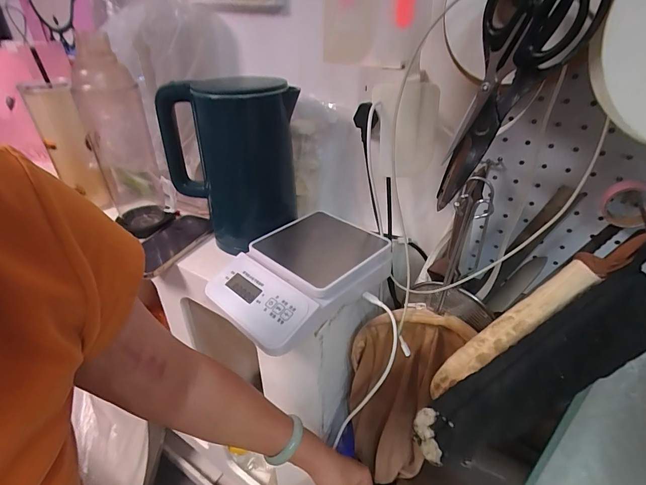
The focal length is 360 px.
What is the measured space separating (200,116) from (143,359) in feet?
1.078

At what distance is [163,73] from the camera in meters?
0.655

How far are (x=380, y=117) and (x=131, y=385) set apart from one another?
0.415 meters

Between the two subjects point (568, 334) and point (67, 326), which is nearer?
point (67, 326)

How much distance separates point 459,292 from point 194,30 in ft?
1.896

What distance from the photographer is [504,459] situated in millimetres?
587

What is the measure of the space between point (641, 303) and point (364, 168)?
389 mm

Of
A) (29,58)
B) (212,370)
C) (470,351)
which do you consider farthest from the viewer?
(29,58)

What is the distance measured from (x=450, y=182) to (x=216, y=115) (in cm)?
30.3

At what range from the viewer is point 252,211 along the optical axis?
594 millimetres

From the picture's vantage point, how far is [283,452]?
445mm

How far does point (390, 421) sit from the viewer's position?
50.6 centimetres

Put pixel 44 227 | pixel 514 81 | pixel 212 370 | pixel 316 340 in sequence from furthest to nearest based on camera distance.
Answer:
pixel 316 340 > pixel 212 370 > pixel 514 81 > pixel 44 227

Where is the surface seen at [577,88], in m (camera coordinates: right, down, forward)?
(0.272, -0.165, 0.383)

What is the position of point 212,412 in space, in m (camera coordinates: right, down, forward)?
(-0.117, 0.180, 0.380)

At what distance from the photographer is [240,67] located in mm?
736

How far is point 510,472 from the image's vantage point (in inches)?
22.77

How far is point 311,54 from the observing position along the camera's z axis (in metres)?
0.542

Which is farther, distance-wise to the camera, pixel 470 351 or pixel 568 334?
pixel 470 351

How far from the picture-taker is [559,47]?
24.6 centimetres

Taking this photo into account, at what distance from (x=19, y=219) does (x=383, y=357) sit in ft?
1.377

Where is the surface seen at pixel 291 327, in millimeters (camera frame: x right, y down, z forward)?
(-36, 96, 404)

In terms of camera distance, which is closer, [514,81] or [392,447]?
[514,81]
